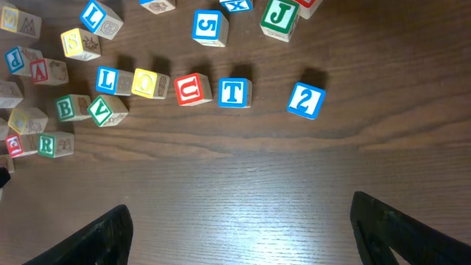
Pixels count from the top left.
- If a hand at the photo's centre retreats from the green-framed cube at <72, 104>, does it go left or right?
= right
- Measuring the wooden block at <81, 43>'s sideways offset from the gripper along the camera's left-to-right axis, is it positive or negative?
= negative
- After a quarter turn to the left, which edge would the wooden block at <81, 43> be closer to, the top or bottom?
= bottom
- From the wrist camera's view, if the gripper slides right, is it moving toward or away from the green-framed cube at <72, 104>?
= away from
